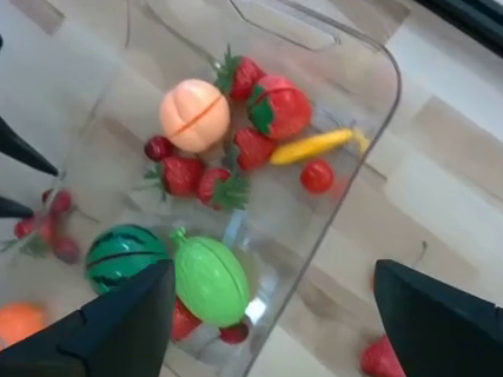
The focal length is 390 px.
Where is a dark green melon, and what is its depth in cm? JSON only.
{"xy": [126, 259], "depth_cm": 26.4}
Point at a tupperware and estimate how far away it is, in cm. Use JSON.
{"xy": [300, 218], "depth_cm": 30.9}
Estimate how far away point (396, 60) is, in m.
0.307
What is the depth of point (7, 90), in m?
0.356
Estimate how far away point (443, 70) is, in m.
0.301
